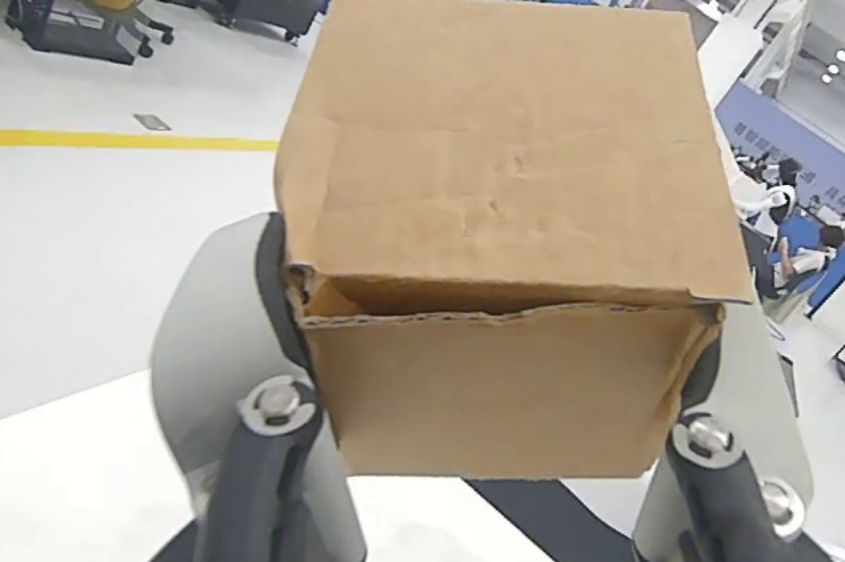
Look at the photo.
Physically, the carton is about 102 mm in length.
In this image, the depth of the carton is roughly 103 mm.
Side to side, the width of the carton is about 72 mm.
